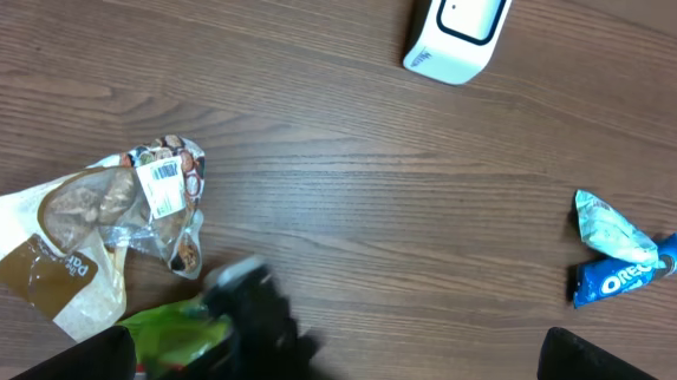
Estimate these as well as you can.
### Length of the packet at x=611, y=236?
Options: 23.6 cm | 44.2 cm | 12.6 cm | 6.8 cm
12.6 cm

